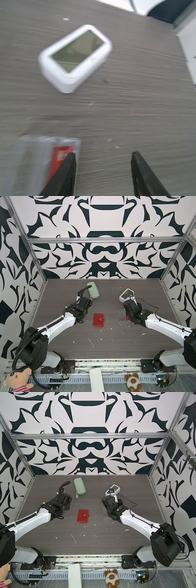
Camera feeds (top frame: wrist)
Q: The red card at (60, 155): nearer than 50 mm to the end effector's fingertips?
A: No
